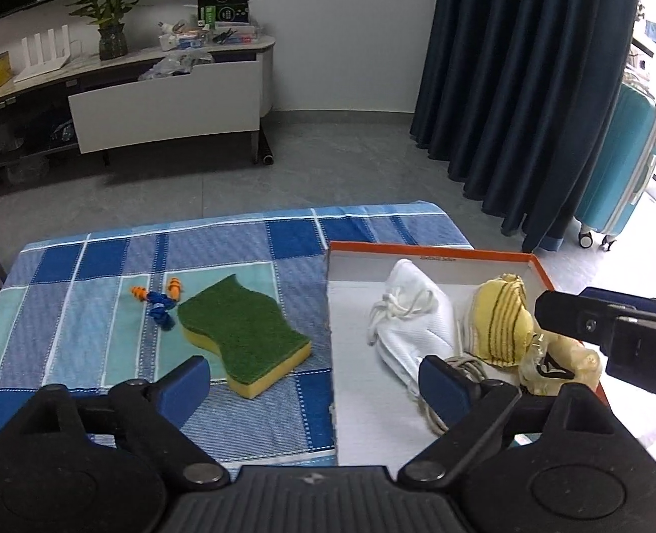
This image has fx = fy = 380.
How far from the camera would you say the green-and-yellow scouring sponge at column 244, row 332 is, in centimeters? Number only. 29.3
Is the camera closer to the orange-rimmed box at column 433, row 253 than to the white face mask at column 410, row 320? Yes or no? No
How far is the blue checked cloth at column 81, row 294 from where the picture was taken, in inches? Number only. 13.4
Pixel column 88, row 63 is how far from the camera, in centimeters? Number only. 100.1
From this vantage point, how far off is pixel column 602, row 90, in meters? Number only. 0.692
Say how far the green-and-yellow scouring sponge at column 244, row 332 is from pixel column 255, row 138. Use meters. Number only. 1.132
